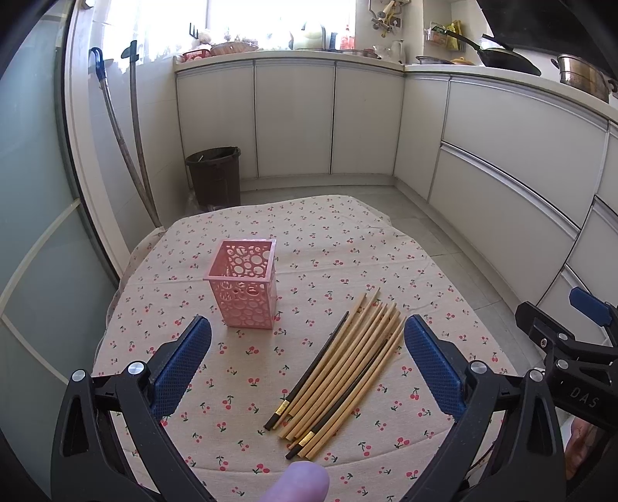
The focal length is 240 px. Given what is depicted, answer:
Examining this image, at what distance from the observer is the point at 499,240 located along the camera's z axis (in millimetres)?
650

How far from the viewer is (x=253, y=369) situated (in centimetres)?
26.5

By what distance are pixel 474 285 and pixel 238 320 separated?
0.836 meters

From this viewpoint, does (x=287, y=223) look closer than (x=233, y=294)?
No

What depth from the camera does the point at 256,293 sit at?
0.864 ft

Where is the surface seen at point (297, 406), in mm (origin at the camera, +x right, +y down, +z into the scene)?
(-13, 173, 226)

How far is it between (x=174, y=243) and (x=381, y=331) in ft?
1.482

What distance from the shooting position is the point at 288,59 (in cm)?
87.1

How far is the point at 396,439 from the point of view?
7.46 inches

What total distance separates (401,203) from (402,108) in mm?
562

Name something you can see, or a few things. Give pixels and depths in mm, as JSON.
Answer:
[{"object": "table", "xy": [340, 247], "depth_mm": 454}]

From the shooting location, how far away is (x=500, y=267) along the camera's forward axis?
653 millimetres

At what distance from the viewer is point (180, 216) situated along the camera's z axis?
1.047 metres

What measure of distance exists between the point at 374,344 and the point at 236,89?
1196 millimetres

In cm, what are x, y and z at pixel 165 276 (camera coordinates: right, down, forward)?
(-26.8, 4.5, 38.8)

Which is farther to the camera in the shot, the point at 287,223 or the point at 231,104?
the point at 231,104

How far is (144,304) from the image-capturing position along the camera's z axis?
33.1 cm

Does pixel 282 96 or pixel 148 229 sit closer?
pixel 148 229
